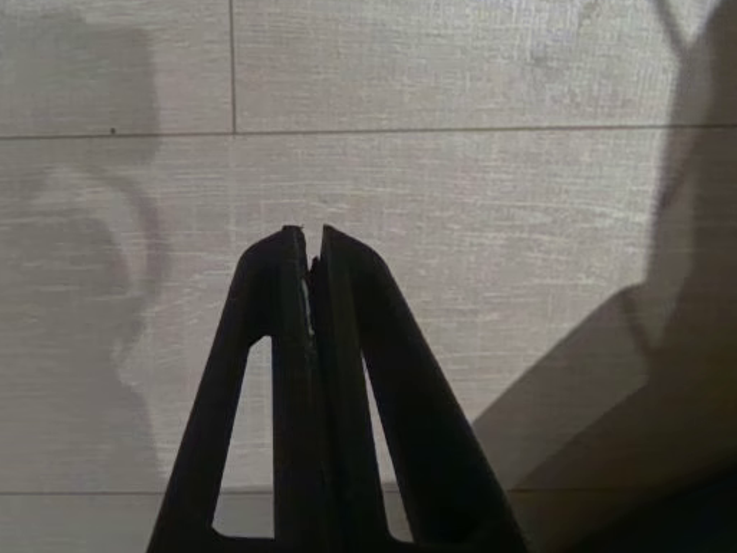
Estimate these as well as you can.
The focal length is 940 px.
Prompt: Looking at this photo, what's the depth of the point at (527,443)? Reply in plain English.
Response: Its depth is about 502 millimeters.

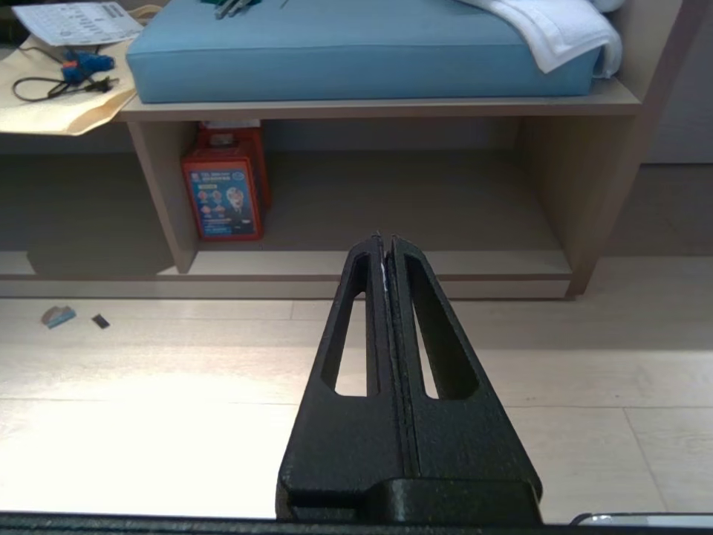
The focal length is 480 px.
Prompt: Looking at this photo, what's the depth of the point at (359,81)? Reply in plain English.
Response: Its depth is about 735 millimeters.

